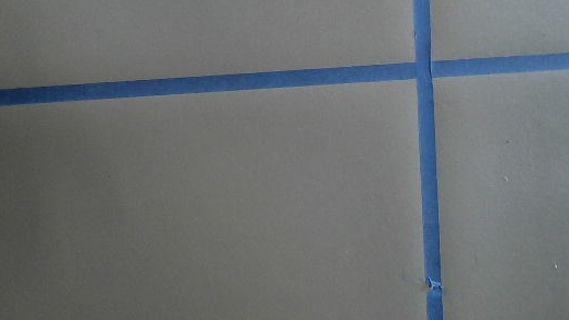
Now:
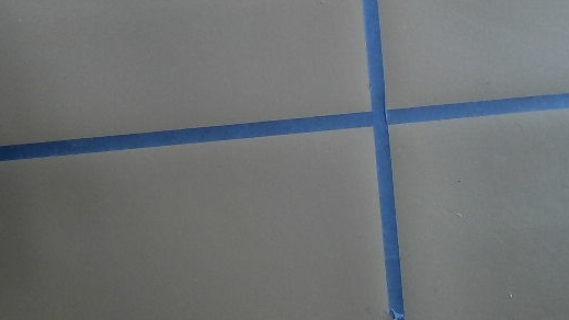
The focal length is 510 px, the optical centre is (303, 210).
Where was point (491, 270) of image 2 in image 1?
[536, 238]
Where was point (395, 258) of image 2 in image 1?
[434, 222]
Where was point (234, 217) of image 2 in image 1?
[262, 174]
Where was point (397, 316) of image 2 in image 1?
[433, 284]
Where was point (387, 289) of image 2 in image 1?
[424, 256]
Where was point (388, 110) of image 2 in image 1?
[434, 61]
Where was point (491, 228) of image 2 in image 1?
[539, 193]
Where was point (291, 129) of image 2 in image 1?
[327, 79]
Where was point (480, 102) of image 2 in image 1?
[534, 56]
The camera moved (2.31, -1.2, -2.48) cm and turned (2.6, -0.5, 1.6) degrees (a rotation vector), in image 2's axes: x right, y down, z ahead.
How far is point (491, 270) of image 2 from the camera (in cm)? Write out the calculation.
In image 1: (536, 238)
Lens distortion: small
Corrected for the turn = (536, 238) rotated by (-2.6, 0.5, -1.6) degrees = (543, 255)
Disparity in x = 543 - 491 = 52 px
Pixels from centre = 543 - 303 = 240 px
Depth = (focal length * move right - pixels from centre * move ahead) / disparity = (510 * 2.31 - 240 * (-2.48)) / 52 = (1178.1 - (-595.2)) / 52 = 1773.3 / 52 = 34.1 cm
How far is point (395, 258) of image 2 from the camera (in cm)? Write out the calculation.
In image 1: (434, 222)
Lens distortion: small
Corrected for the turn = (434, 222) rotated by (-2.6, 0.5, -1.6) degrees = (440, 242)
Disparity in x = 440 - 395 = 45 px
Pixels from centre = 440 - 303 = 137 px
Depth = (focal length * move right - pixels from centre * move ahead) / disparity = (510 * 2.31 - 137 * (-2.48)) / 45 = (1178.1 - (-339.76)) / 45 = 1517.86 / 45 = 33.7 cm
